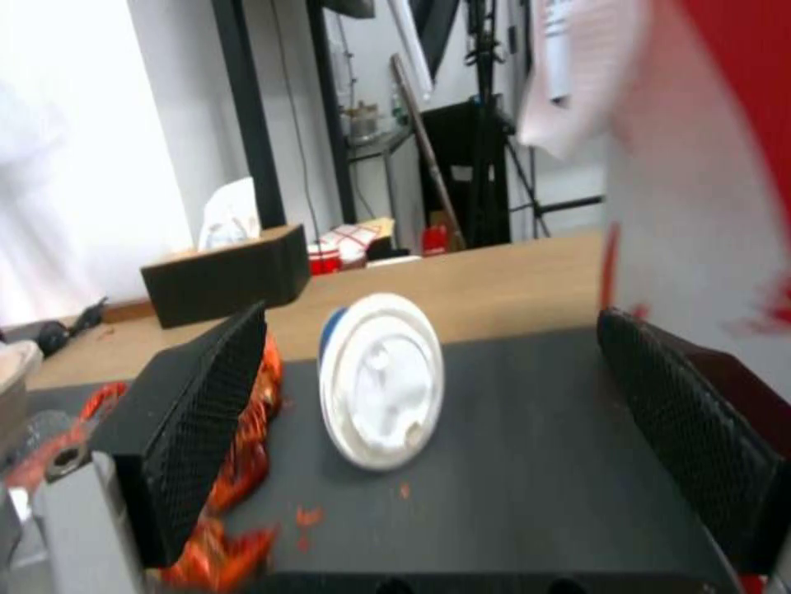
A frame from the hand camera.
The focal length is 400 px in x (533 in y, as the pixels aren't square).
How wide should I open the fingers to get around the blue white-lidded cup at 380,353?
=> 0.085 m
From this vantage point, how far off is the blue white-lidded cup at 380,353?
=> 0.276 m
